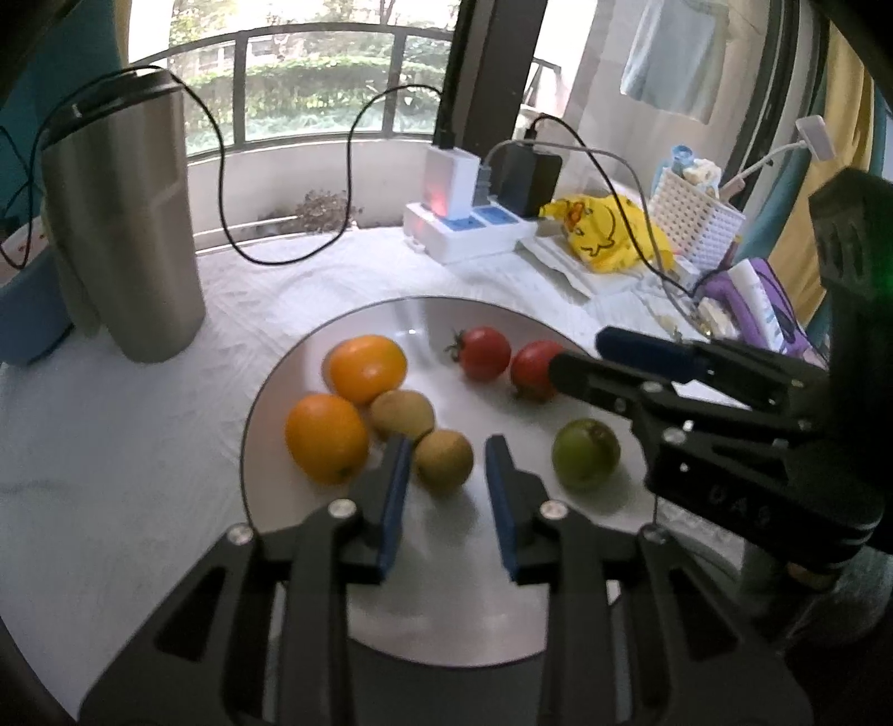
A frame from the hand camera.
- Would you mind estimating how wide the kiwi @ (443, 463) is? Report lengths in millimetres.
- 25 mm or so.
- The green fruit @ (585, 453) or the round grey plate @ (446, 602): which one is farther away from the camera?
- The green fruit is farther.
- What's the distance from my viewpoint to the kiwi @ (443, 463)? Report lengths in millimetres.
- It's roughly 123 mm from the lens.
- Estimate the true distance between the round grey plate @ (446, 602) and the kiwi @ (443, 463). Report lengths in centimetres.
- 5.6 cm or so.
